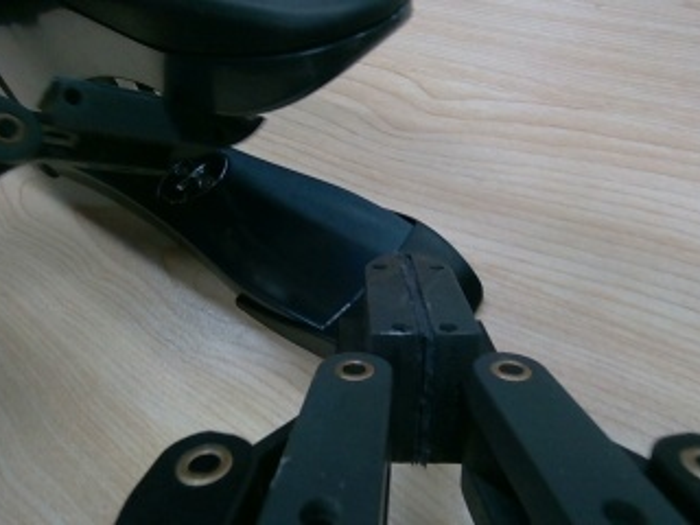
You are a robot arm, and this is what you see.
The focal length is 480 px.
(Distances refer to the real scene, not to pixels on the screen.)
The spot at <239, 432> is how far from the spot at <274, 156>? 11.4 centimeters
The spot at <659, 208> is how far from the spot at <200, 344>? 15.0 centimeters
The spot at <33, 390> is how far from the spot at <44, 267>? 5.3 centimeters
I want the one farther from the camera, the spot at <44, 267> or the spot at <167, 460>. the spot at <44, 267>
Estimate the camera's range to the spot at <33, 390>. 14.8 centimeters
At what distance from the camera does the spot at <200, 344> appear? 14.7 centimeters
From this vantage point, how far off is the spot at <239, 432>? 12.7 centimeters
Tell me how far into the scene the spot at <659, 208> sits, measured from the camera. 14.6 centimeters
